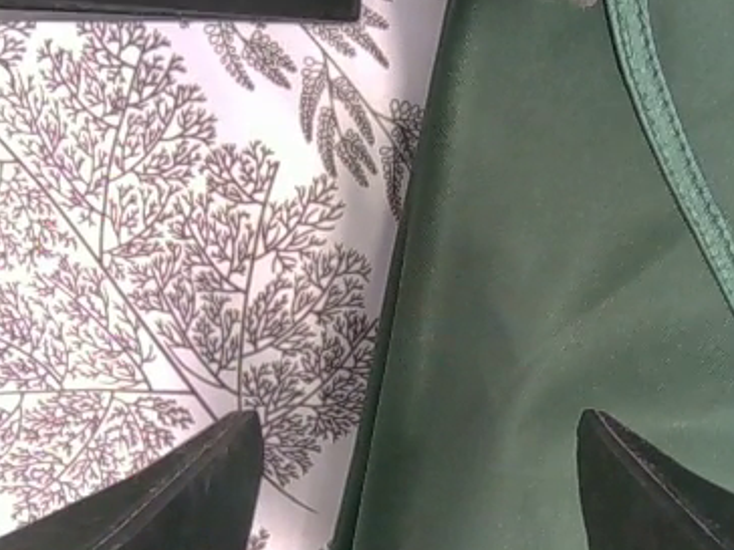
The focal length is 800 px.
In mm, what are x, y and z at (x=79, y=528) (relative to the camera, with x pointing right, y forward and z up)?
(-32, 89, -29)

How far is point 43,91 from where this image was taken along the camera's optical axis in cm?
17.3

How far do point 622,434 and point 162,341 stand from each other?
10.3cm

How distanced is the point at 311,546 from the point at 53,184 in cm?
10.0

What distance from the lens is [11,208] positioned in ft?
0.576

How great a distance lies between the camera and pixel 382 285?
18.1 centimetres

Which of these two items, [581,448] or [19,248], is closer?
[581,448]

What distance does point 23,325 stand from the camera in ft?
0.585

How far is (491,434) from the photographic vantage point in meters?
0.181

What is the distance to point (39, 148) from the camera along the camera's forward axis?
0.572 feet

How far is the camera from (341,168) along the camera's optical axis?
0.582ft

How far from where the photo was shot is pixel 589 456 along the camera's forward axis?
0.136 metres

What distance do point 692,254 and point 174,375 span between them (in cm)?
12.2

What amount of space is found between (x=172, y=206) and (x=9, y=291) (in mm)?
40

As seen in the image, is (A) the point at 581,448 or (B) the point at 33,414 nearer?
(A) the point at 581,448

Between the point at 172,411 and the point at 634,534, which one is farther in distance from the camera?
the point at 172,411

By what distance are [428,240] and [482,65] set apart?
4.0cm

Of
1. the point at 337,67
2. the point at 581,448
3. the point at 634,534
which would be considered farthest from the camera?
the point at 337,67

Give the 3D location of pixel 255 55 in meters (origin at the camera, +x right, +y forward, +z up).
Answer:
(-0.023, 0.174, 0.047)

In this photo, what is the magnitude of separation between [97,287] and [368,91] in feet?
0.239

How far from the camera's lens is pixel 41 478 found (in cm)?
18.2

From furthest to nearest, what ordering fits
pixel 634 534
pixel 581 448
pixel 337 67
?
pixel 337 67 > pixel 581 448 > pixel 634 534

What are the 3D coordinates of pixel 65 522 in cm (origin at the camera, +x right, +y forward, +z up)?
(-3.5, 9.2, -2.9)
